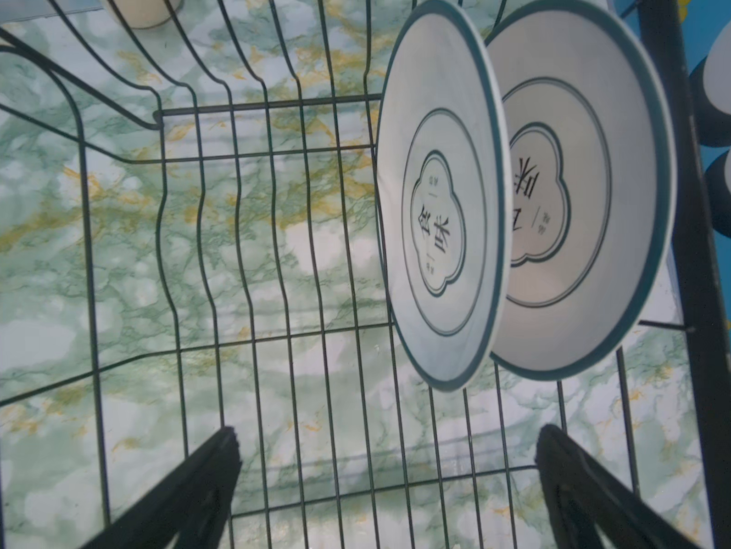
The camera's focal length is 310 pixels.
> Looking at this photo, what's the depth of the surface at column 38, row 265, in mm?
256 mm.
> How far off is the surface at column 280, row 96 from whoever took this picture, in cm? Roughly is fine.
26 cm.
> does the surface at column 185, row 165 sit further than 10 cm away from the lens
Yep.
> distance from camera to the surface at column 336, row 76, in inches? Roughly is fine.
10 in.
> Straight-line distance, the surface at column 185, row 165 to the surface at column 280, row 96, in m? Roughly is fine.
0.10 m.
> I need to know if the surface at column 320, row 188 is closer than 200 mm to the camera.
Nope.
